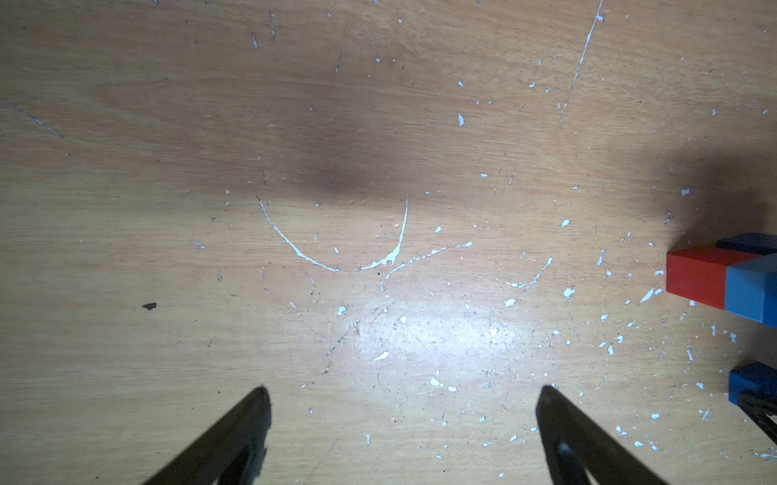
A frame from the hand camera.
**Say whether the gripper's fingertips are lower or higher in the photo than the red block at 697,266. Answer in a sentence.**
The gripper's fingertips are lower in the photo.

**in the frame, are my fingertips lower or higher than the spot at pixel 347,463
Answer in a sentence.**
The fingertips are higher in the frame.

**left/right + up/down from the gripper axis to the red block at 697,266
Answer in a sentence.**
Aligning the claw with the red block at 697,266 in the tool frame takes 23.5 centimeters to the right and 2.2 centimeters down.

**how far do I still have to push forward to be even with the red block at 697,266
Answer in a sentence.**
The along-axis distance from the fingertips to the red block at 697,266 works out to 11.7 centimeters.

